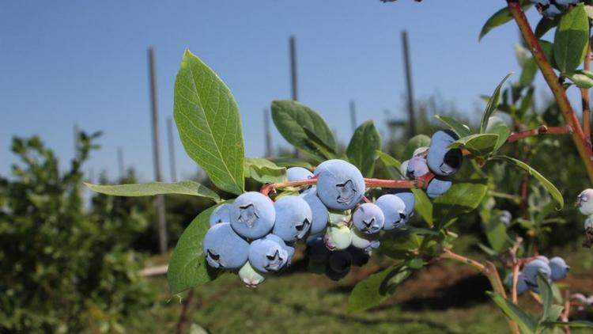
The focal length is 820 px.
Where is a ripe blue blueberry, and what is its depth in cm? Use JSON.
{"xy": [340, 185], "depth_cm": 25.9}
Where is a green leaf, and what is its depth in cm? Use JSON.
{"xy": [209, 124], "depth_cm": 26.3}
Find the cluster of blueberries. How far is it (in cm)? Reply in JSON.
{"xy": [321, 218], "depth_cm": 26.7}
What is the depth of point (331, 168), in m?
0.261
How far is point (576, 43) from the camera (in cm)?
31.0
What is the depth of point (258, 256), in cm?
25.5
